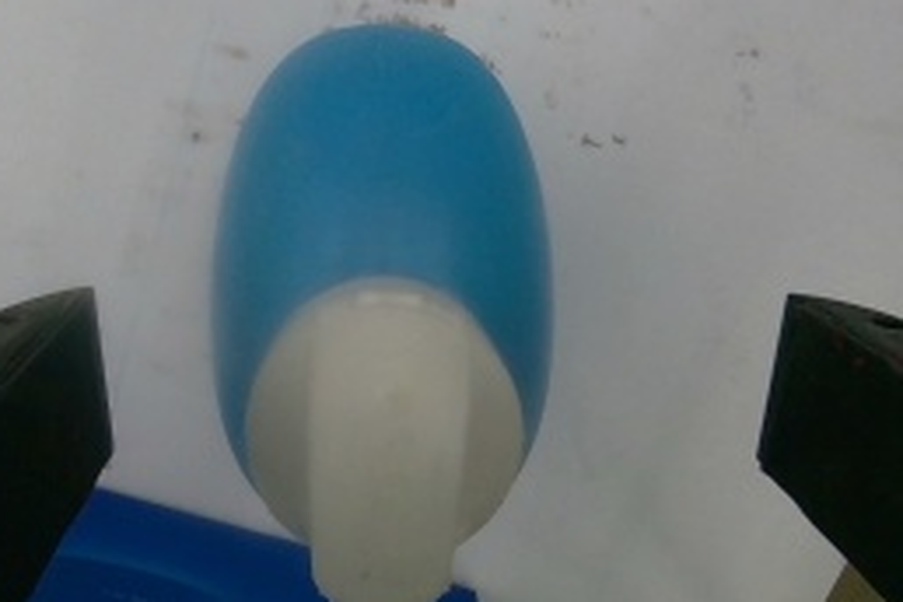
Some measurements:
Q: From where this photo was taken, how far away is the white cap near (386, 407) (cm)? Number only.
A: 8.2
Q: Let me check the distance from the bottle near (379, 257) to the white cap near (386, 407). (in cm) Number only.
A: 2.4
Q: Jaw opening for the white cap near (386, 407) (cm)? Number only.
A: 3.1
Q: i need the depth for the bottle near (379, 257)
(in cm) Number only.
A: 10.0
